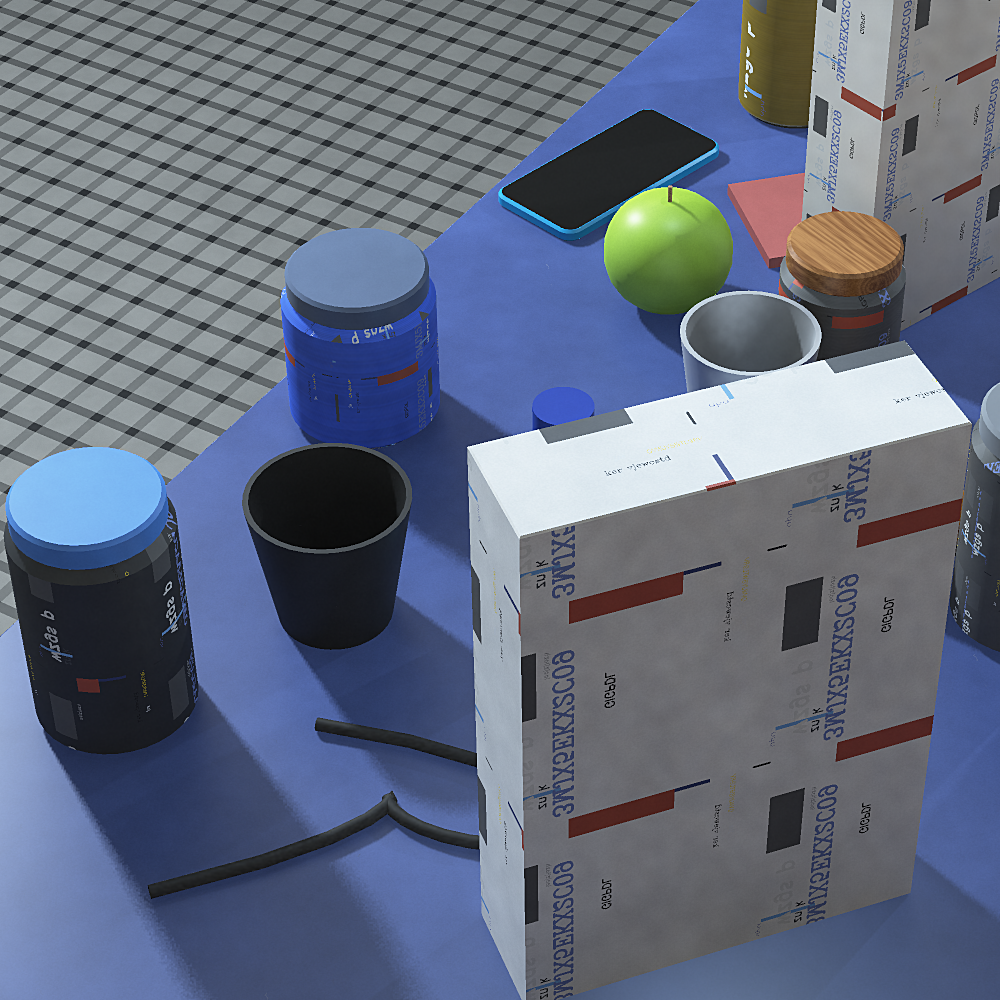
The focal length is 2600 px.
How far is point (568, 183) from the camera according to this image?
163.2cm

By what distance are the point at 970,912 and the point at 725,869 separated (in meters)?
0.130

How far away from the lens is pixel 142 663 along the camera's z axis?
1.234 metres

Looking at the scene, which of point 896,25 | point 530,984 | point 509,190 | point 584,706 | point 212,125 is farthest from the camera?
point 212,125

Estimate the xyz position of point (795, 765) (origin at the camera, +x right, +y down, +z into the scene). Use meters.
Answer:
(0.126, 0.113, 1.110)

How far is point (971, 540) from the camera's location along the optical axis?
1.286 meters

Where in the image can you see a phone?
[607, 173]

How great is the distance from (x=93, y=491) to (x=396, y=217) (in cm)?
165.1

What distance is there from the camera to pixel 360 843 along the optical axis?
4.024 ft

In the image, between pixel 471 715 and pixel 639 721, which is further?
pixel 471 715

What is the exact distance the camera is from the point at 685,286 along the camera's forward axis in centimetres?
150.0

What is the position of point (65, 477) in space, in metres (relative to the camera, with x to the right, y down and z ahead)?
(-0.204, -0.011, 1.220)

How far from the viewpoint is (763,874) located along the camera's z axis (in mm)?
1149

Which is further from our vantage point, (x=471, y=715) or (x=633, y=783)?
(x=471, y=715)

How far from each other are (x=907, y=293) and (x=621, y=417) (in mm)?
528

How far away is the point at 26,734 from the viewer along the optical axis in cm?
128.5

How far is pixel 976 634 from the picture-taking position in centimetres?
131.3

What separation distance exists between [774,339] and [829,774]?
35.8cm
